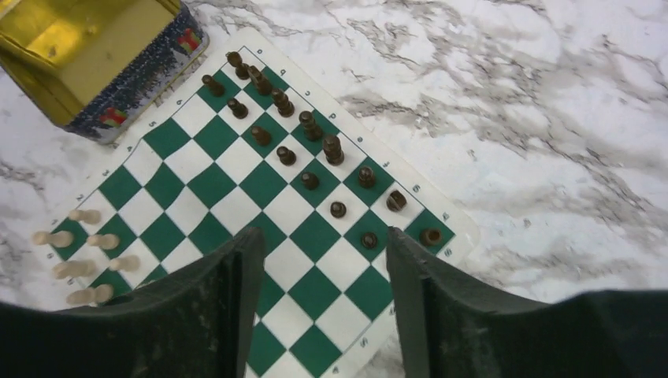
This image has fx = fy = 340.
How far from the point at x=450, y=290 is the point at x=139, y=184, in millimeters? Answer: 364 mm
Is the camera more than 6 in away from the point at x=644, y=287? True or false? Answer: true
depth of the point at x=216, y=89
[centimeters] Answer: 35.6 cm
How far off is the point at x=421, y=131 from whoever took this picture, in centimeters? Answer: 33.8 cm
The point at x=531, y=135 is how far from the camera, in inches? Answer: 12.8 in
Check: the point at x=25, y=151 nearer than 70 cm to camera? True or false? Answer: true
